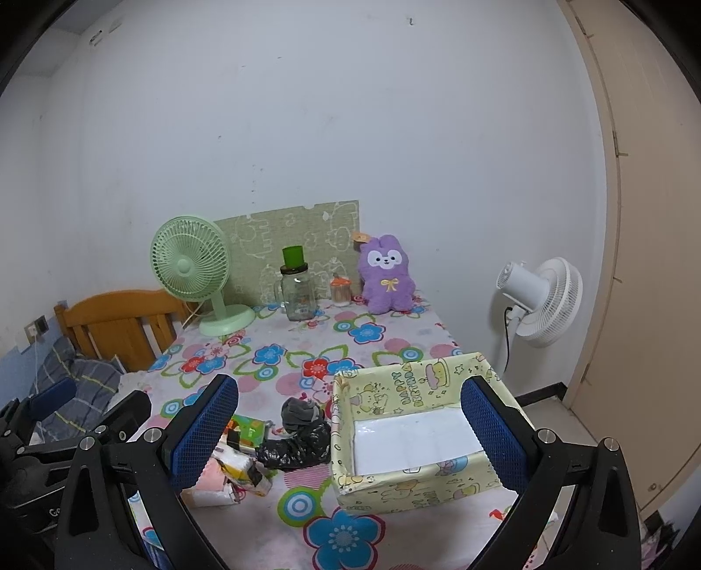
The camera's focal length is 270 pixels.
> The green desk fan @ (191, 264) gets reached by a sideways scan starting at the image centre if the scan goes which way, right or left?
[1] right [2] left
[2] left
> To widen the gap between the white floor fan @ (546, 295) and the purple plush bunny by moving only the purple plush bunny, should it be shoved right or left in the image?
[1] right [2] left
[2] left
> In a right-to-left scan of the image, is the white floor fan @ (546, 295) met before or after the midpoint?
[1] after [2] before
[2] before
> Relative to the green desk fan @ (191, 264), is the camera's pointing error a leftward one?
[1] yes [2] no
[2] no
